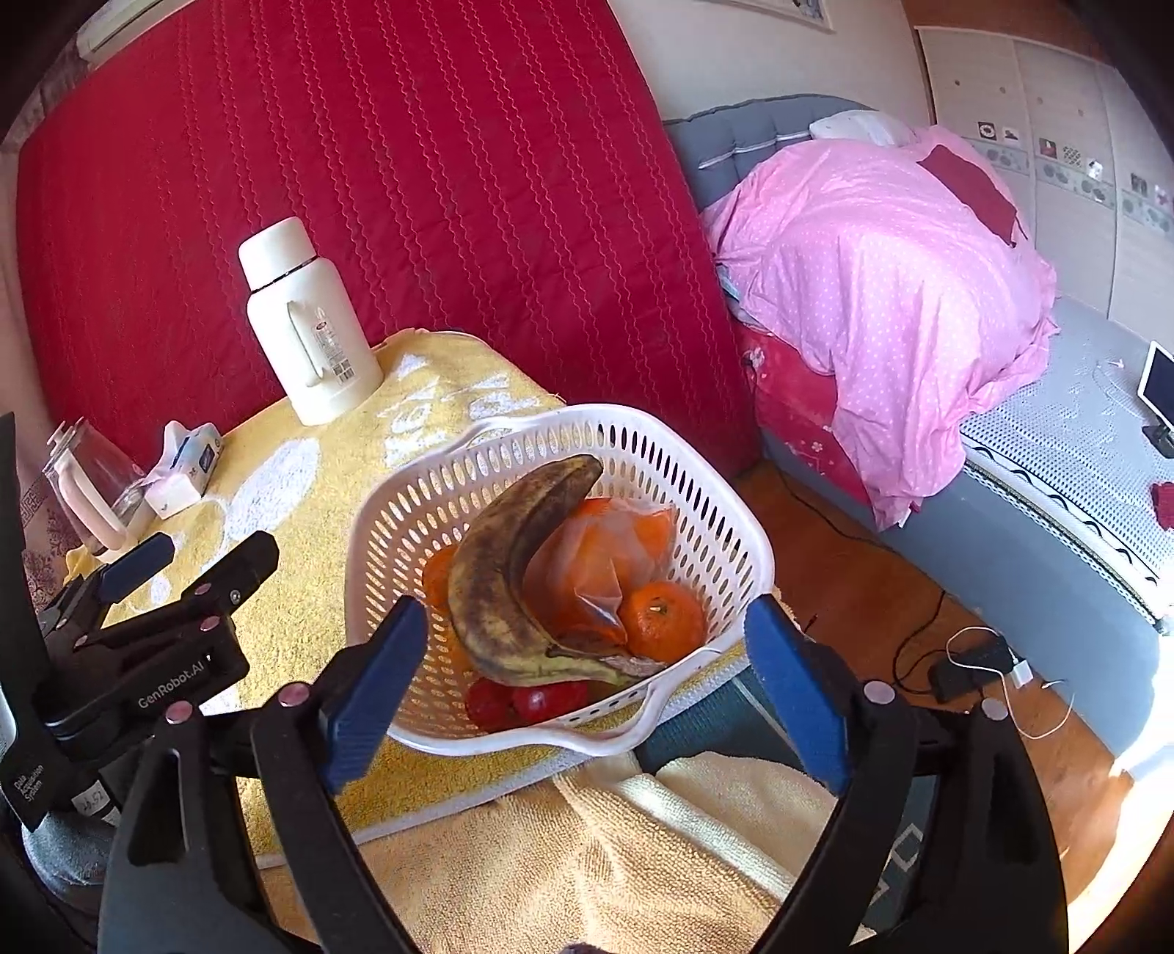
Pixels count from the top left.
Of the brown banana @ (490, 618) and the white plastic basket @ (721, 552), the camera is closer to the brown banana.
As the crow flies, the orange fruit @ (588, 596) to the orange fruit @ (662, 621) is 0.03 m.
